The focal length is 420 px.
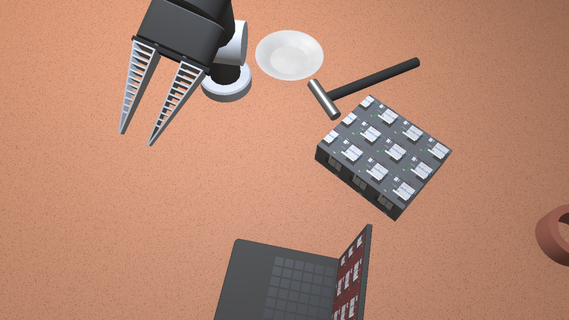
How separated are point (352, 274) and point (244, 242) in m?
0.235

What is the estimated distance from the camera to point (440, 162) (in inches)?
33.51

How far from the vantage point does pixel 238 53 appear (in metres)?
0.861

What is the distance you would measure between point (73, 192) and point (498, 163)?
35.37 inches

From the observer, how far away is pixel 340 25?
1.126 meters

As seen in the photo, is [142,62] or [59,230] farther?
[59,230]

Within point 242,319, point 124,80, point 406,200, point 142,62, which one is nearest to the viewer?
point 142,62

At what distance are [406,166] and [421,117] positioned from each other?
19.3cm

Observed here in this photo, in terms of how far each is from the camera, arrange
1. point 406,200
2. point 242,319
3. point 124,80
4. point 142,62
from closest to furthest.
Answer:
point 142,62 < point 242,319 < point 406,200 < point 124,80

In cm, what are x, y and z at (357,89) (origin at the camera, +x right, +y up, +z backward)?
(17.1, 16.6, -99.5)

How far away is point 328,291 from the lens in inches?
29.98

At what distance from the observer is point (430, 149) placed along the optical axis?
0.867 metres

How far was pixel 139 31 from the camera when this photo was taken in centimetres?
47.7

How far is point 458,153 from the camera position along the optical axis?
93.4 cm

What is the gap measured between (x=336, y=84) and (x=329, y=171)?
242 millimetres

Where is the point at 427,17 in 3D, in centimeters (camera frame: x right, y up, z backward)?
(38.8, 38.8, -115.3)

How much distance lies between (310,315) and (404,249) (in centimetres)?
22.4

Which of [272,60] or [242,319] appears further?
[272,60]

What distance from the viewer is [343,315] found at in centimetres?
64.6

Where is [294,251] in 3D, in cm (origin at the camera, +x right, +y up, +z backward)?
(2.0, -17.2, -79.9)

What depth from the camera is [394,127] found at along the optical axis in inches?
35.11

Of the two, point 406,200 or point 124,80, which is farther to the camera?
point 124,80

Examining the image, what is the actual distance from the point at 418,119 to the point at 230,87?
438 millimetres
